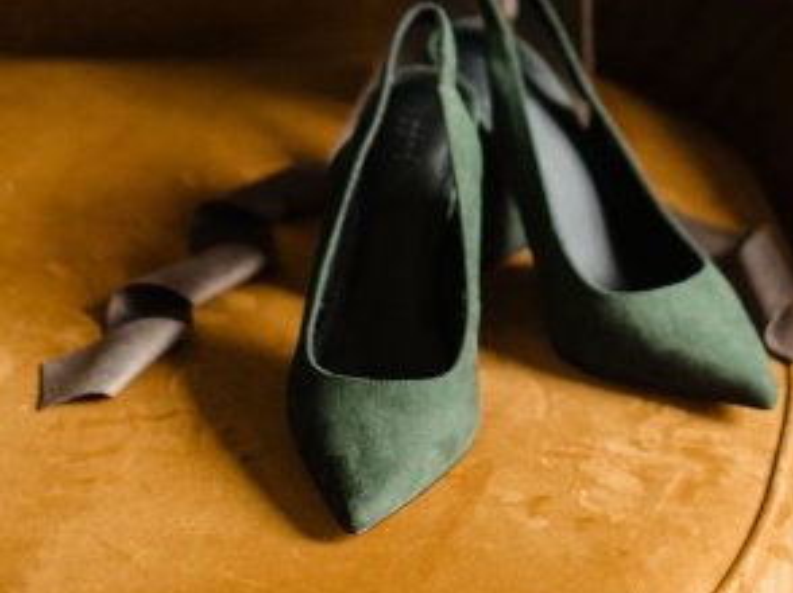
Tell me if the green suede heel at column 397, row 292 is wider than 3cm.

yep

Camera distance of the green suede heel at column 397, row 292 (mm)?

1135mm

